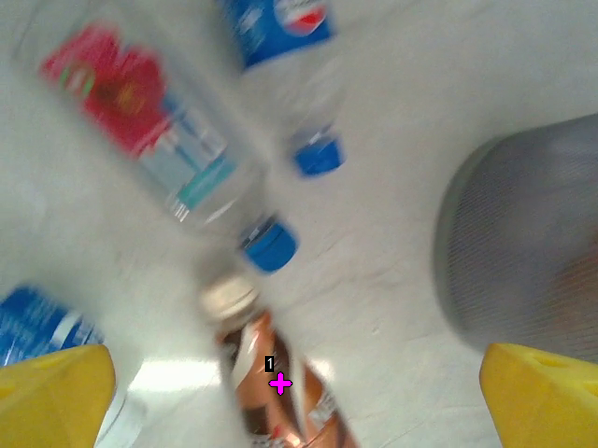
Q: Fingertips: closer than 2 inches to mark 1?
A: no
